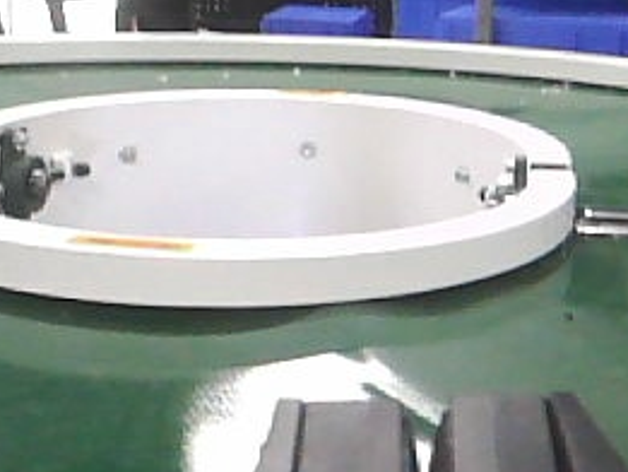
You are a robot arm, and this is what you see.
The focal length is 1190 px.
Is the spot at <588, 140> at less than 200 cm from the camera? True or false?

true

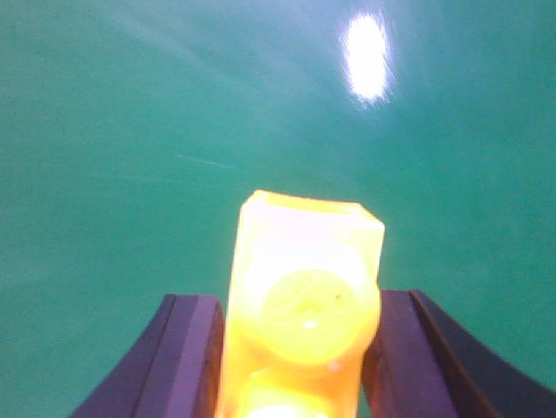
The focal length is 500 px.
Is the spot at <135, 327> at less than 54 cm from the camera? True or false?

true

